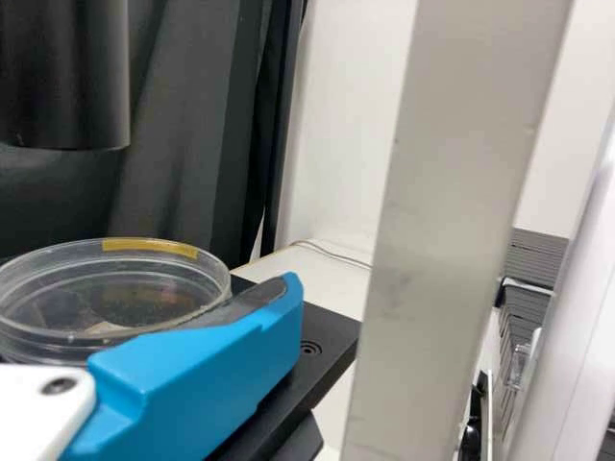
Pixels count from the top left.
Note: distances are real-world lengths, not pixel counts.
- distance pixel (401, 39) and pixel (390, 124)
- 5.3 inches
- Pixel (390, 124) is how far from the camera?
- 29.9 inches
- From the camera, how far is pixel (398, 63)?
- 28.4 inches
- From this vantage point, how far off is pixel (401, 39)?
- 27.8 inches
